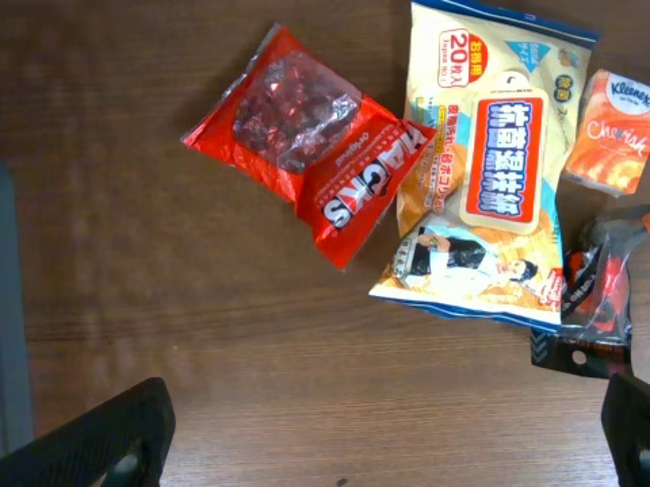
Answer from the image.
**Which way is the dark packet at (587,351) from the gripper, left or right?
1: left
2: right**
2

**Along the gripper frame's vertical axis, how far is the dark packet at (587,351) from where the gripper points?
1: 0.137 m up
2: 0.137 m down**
2

